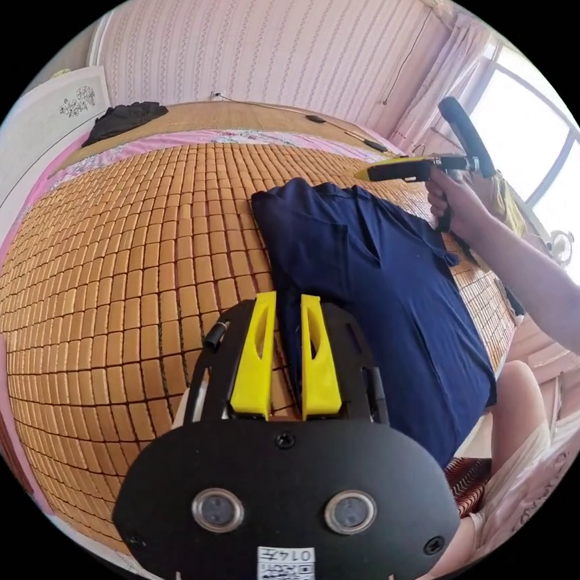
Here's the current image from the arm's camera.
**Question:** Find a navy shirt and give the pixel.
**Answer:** 382,298

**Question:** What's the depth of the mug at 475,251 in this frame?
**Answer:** This photo doesn't show any mug.

